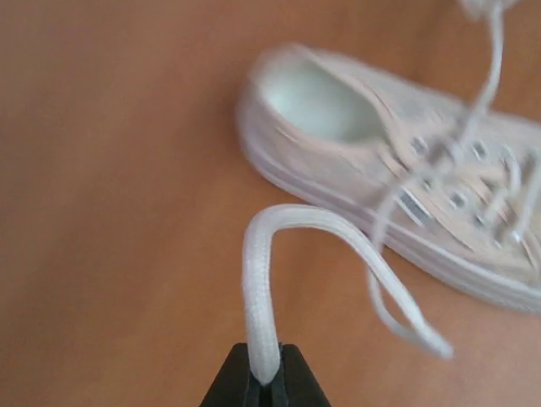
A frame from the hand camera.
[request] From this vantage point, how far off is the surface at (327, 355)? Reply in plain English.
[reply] 264 mm.
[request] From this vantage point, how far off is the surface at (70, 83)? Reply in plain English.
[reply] 318 mm.
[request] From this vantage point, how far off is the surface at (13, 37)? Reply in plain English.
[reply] 330 mm.
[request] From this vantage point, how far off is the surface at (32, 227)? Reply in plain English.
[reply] 303 mm.
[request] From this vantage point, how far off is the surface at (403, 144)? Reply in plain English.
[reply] 216 mm.
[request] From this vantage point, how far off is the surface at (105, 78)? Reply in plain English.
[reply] 314 mm.
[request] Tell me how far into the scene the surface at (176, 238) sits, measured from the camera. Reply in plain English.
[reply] Looks like 289 mm.
